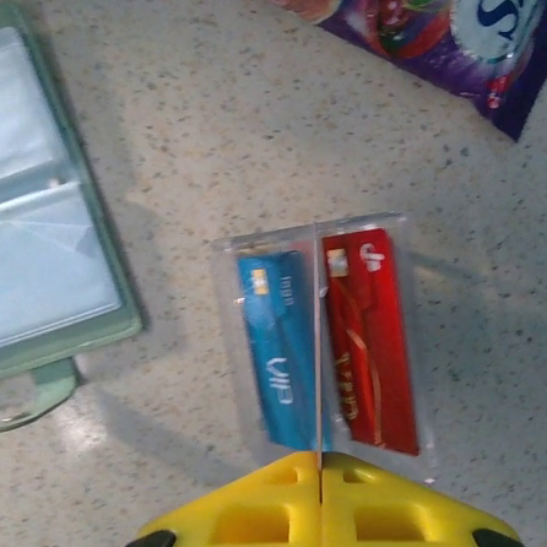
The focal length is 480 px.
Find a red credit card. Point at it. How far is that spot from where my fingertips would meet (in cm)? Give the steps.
Where the fingertips would meet: pixel (321, 477), depth ≈ 9.3 cm
Red credit card: pixel (363, 299), depth ≈ 18.6 cm
Forward = object depth - fingertip depth = 18.6 - 9.3 = 9.3 cm
Right of the fingertips ≈ 1.8 cm
Down from the fingertips ≈ -3.4 cm
Total distance = √(forward² + right² + down²) = √(9.3² + 1.8² + (-3.4)²) = 10.1 cm
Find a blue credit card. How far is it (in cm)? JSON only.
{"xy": [279, 306], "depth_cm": 20.0}
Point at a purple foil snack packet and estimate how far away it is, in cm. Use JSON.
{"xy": [491, 52], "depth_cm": 19.7}
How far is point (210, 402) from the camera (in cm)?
24.1
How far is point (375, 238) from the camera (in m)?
0.18
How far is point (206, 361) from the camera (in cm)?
23.9
